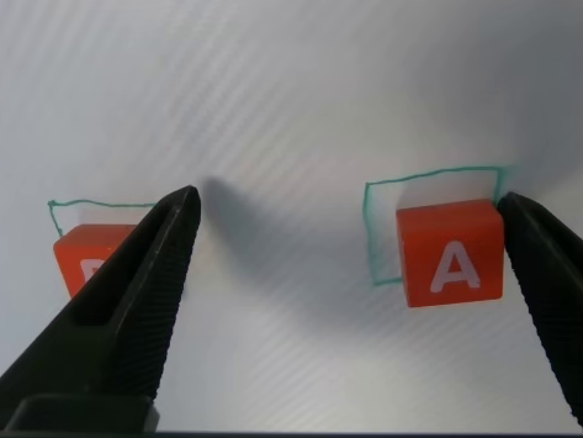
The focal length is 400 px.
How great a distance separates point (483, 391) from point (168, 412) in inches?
5.45

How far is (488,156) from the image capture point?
0.118m

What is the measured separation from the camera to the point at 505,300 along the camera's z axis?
0.455 ft

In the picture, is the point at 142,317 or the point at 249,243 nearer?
the point at 142,317

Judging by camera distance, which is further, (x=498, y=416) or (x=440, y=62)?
(x=498, y=416)

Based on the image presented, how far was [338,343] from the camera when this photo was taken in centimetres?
15.6

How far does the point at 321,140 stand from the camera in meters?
0.122

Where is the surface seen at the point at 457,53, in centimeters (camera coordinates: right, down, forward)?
(4.6, -4.6, 10.7)

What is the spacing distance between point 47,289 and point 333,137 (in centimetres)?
12.6

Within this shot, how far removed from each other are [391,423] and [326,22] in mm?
160

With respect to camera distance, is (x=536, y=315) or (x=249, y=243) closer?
(x=536, y=315)

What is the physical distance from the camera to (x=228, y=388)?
17.3 centimetres

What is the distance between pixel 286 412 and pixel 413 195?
113mm

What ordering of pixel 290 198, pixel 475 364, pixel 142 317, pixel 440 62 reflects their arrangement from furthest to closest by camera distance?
pixel 475 364 > pixel 290 198 > pixel 440 62 > pixel 142 317

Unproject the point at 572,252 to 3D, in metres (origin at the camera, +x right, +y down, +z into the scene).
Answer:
(0.067, 0.008, 0.090)

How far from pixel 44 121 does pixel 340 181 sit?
0.096 m

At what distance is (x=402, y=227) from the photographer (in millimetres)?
120

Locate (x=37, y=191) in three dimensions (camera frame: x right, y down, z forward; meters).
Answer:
(-0.087, -0.009, 0.141)

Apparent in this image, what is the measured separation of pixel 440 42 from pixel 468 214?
5.0 centimetres

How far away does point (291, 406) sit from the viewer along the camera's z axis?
17.4 cm

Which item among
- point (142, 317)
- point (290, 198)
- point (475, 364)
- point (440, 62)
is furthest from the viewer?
point (475, 364)

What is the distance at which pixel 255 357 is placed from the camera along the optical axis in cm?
16.4

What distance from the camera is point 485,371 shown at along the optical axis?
0.154m
